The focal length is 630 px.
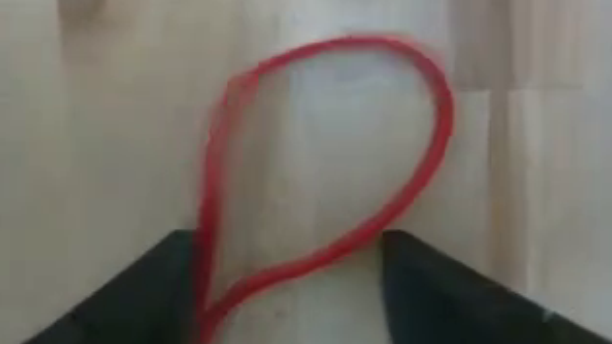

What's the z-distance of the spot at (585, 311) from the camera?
10.5 cm.
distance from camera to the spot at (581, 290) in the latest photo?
10.4 cm.
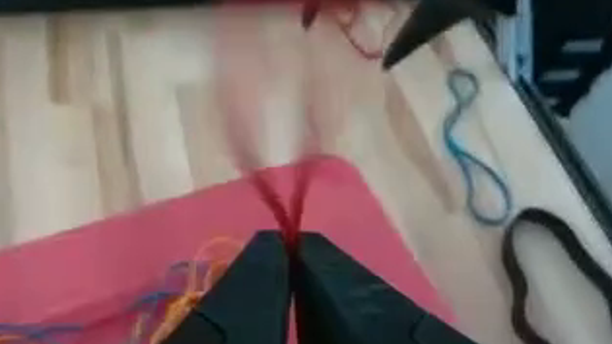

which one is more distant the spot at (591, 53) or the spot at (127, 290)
The spot at (591, 53).
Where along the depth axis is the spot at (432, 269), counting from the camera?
41.2 cm.
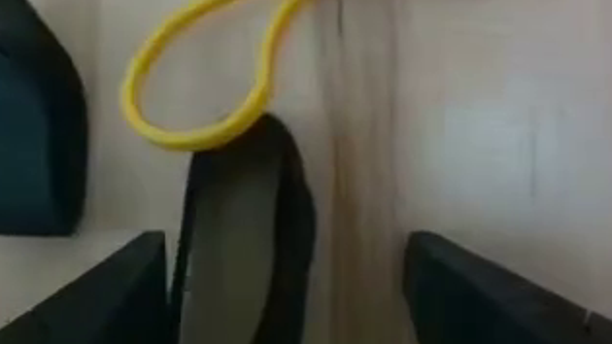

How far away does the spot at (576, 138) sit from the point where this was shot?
10.6 cm.
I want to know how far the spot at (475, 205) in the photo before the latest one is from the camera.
44.9 cm.
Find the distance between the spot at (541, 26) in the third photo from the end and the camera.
9.4 cm.
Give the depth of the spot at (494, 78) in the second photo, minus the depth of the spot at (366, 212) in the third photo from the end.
43.7 cm.
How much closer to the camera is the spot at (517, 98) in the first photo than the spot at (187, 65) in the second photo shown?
37.5 cm.
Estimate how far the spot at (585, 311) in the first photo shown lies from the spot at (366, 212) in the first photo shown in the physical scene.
4.0 cm.
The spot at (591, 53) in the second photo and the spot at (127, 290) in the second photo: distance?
57.1 cm.
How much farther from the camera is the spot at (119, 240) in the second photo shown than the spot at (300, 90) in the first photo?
23.7 cm.
